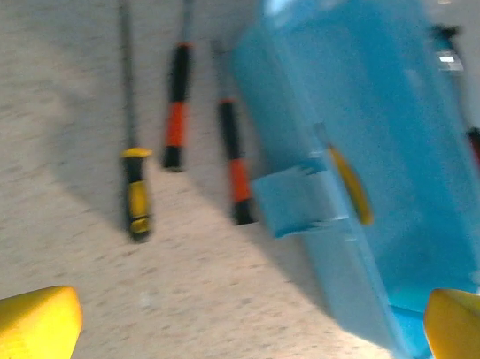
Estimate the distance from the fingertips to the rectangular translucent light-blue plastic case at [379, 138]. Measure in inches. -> 10.9 inches
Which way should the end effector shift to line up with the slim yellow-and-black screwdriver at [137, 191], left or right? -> left
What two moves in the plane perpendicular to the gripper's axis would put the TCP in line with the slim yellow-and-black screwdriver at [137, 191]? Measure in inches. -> 2.8 inches left, then 1.3 inches down
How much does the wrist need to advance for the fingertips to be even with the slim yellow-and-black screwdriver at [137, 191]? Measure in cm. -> 12.2 centimeters
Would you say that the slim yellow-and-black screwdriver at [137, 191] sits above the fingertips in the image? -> yes
